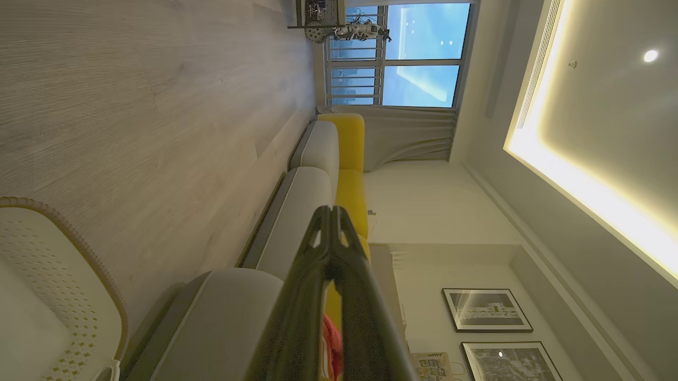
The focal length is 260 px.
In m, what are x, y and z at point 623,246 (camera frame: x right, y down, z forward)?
(2.154, 0.490, 1.813)

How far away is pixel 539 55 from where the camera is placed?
2.72 meters

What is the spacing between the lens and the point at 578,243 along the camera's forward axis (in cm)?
219.6

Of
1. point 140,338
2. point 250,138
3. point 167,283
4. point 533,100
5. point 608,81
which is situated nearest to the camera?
point 140,338

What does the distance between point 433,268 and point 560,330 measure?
3.603 feet

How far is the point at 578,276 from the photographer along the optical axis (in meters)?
2.17

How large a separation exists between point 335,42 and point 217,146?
316.2 centimetres

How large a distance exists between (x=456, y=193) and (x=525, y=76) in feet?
5.08

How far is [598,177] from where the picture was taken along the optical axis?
2.13 meters

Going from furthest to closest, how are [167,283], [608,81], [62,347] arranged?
[608,81], [167,283], [62,347]

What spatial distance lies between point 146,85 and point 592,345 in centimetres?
294.2

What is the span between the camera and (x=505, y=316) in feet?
7.16

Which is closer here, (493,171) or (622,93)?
(622,93)

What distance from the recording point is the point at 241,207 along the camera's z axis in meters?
1.20

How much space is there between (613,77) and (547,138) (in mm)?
821

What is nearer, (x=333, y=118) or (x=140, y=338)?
(x=140, y=338)

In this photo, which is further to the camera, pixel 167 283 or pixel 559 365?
pixel 559 365

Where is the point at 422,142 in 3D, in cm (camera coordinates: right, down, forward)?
(128.5, -59.5, 386.7)

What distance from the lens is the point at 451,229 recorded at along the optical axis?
2.69 metres

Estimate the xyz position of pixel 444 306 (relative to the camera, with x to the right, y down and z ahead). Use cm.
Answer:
(94.7, 109.5, 223.3)

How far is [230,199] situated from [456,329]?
6.718ft

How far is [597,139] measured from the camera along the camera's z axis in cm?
220.8

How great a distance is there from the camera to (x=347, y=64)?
3.68 m
